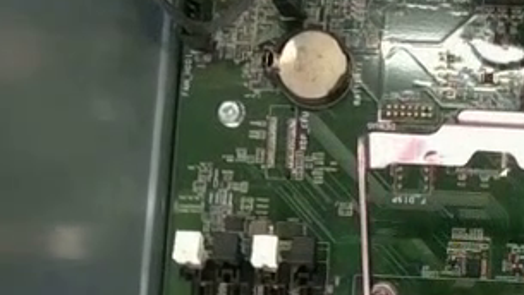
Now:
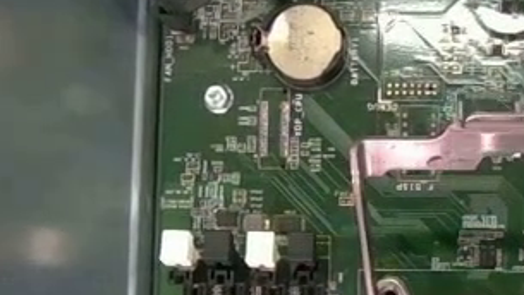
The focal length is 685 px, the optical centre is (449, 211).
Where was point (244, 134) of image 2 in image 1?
[254, 147]
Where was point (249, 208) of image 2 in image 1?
[256, 214]
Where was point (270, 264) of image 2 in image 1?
[273, 266]
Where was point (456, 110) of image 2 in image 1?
hidden
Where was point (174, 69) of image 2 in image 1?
[191, 85]
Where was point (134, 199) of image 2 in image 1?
[151, 201]
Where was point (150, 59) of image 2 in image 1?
[171, 74]
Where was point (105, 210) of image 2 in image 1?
[125, 210]
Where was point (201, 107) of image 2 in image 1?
[215, 120]
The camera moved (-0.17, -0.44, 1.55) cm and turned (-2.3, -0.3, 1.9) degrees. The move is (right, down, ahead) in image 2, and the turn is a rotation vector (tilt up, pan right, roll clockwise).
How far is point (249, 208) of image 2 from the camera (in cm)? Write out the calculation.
Same point in image 1: (256, 214)
Lens distortion: small
With the camera's turn undone = (256, 214) rotated by (2.3, 0.3, -1.9) degrees = (260, 193)
Disparity in y = 193 - 208 = -15 px
Pixels from centre = 193 - 211 = -18 px
Depth = (focal length * move down - pixels from centre * move ahead) / disparity = (685 * (-0.44) - (-18) * 1.55) / (-15) = (-301.4 - (-27.9)) / (-15) = -273.5 / (-15) = 18.2 cm
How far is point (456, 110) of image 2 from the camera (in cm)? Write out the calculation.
Same point in image 1: hidden, so can't triangulate
Estimated depth ~ 18.2 cm
